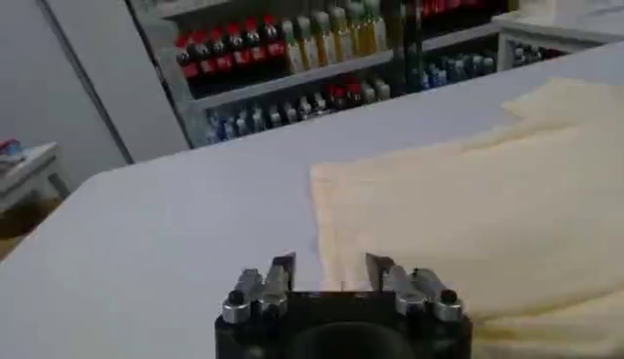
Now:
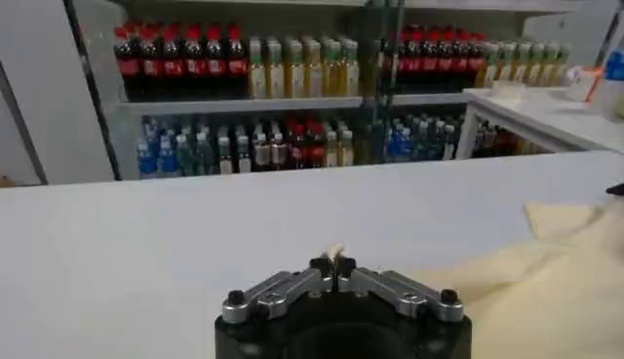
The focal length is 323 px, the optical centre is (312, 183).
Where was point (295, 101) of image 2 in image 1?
[331, 68]
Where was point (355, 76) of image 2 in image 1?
[382, 32]
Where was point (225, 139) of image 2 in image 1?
[276, 115]
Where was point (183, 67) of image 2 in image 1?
[232, 60]
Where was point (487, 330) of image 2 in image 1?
[468, 177]
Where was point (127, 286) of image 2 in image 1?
[232, 193]
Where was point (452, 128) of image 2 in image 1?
[491, 60]
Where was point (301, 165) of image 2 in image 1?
hidden
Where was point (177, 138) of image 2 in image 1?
[237, 122]
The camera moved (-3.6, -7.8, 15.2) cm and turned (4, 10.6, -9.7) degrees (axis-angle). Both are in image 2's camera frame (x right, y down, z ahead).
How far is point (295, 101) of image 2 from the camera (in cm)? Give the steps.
Match in image 1: (331, 68)
Lens distortion: small
Corrected for the turn = (331, 68) rotated by (-4, -10.6, 9.7) degrees = (288, 92)
Shift in y = 92 - 101 = -9 px, too small to triangulate
Estimated depth: about 121.0 cm
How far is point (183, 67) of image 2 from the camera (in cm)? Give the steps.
Match in image 1: (232, 60)
Lens distortion: small
Corrected for the turn = (232, 60) rotated by (-4, -10.6, 9.7) degrees = (190, 62)
Shift in x = 190 - 183 = 7 px, too small to triangulate
Estimated depth: about 111.0 cm
